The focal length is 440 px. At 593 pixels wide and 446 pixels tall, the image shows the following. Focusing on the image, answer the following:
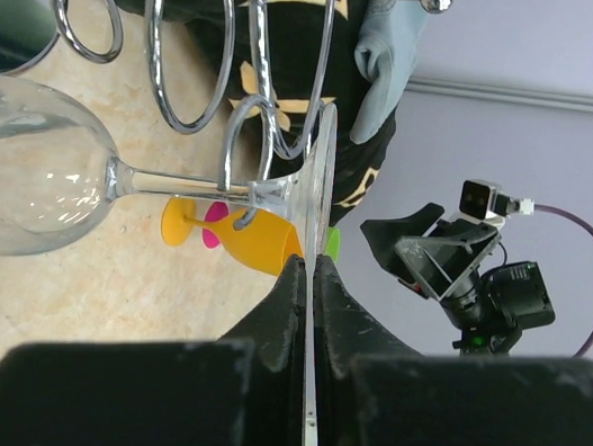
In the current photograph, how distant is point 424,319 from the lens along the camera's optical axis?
39.41 inches

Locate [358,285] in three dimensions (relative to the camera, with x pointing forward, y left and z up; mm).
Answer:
(1058, -149, -149)

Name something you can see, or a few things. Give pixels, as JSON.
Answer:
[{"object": "wine glass", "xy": [28, 180]}, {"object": "stem", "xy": [169, 179]}]

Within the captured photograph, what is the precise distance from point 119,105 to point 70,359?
1.494 ft

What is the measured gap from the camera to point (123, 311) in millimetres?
518

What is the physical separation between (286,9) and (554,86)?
0.819 m

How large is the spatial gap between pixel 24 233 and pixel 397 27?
0.508 m

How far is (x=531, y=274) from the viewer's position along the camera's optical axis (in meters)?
0.495

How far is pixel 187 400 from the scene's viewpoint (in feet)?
0.106

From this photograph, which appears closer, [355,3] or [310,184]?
[310,184]

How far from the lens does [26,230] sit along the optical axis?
15.7 centimetres

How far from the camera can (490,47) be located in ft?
2.942

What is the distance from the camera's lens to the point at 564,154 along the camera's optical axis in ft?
3.202

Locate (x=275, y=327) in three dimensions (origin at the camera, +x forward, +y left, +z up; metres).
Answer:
(0.088, 0.004, -0.020)

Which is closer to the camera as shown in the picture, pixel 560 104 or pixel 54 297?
pixel 54 297

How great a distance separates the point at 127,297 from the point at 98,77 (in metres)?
0.250

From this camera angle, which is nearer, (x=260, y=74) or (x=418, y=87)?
(x=260, y=74)

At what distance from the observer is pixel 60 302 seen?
0.426 m
